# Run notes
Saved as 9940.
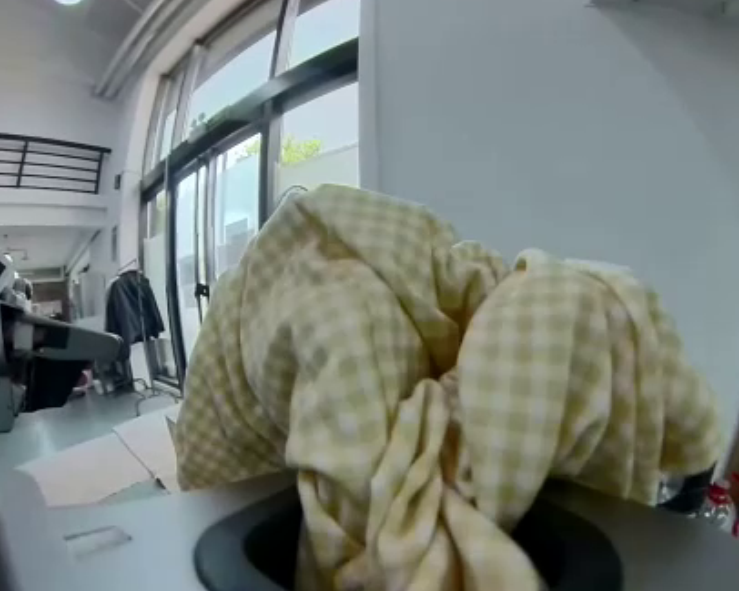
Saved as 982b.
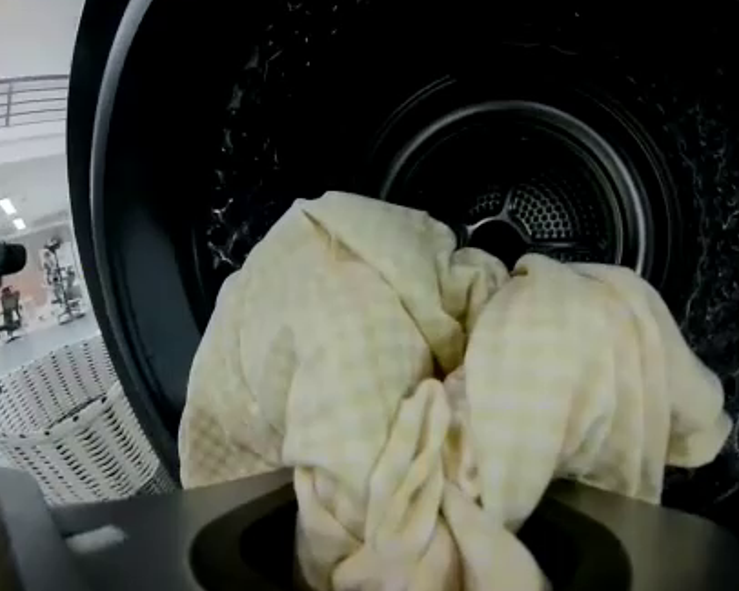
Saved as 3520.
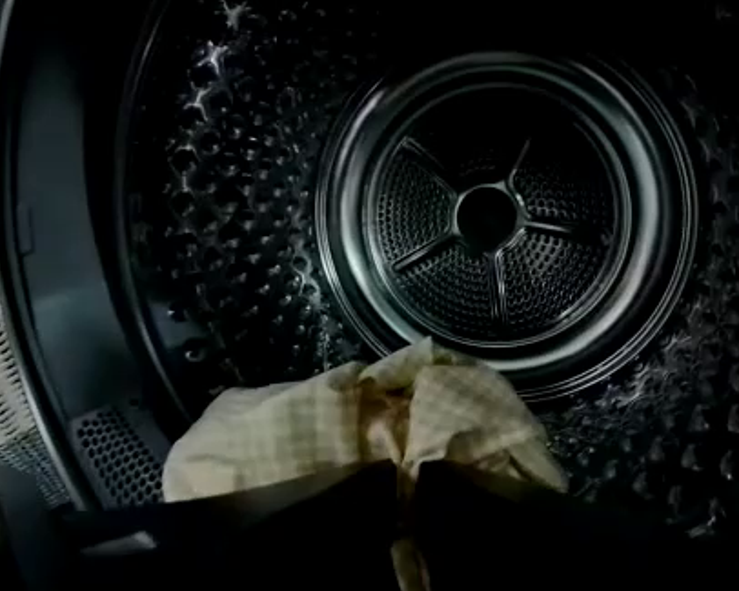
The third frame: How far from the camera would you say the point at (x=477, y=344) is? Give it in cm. approx. 39.6 centimetres
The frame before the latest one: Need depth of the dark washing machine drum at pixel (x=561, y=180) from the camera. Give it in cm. approx. 35.2 centimetres
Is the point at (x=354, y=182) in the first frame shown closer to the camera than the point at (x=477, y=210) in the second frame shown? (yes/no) no
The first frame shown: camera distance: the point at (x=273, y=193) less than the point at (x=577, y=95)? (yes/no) no
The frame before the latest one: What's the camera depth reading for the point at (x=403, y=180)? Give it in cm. approx. 45.8 centimetres
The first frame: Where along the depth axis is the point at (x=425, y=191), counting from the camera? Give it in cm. approx. 111.2 centimetres
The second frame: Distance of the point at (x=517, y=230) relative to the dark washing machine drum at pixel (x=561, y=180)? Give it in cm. approx. 10.4 centimetres
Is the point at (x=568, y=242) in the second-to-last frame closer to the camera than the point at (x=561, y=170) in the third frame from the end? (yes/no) yes
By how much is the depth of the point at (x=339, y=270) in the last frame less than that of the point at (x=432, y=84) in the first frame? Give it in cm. 62.5 centimetres
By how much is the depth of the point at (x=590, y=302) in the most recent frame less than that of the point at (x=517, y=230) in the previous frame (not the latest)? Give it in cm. 9.2 centimetres
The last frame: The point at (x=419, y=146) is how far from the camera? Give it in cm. approx. 38.9 centimetres
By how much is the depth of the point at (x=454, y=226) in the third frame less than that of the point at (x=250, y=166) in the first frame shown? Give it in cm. 170.7 centimetres
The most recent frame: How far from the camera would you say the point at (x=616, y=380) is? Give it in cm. approx. 25.1 centimetres
